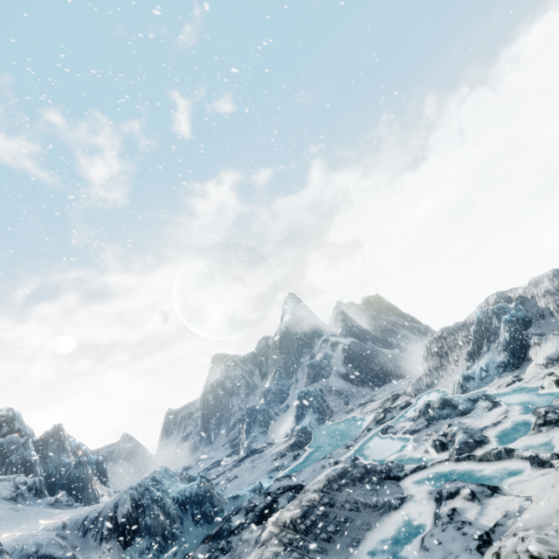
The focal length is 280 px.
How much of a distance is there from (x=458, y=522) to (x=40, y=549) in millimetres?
22053

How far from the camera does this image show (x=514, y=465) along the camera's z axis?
11.1 meters

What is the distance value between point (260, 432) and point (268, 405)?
7.23m

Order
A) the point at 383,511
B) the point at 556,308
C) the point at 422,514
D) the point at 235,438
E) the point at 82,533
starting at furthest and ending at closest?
the point at 235,438 → the point at 556,308 → the point at 82,533 → the point at 383,511 → the point at 422,514

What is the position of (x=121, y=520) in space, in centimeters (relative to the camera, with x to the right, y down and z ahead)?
(-1038, 1585, 1841)

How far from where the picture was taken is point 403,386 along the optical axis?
41312 mm

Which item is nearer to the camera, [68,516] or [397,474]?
[397,474]

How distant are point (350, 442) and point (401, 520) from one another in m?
14.6

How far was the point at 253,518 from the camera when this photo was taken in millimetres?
17344

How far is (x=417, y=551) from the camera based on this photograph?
9.04m

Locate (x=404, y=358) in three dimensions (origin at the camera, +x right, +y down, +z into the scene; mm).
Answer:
(27299, 17216, 60875)

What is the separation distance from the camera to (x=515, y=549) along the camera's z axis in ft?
20.5

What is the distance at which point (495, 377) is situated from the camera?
74.5 feet

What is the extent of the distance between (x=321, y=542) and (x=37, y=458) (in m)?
34.3

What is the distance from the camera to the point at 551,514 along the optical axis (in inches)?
286

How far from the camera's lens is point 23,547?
1642 cm

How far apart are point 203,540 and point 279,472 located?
11.1 metres

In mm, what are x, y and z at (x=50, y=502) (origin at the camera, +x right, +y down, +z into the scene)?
(-20059, 19524, 24453)

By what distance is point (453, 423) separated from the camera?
17562 mm

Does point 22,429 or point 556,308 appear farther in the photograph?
point 22,429

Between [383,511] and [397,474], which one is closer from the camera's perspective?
[383,511]

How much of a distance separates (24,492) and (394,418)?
34.1 meters

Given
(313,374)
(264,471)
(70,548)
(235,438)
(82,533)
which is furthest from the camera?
(235,438)
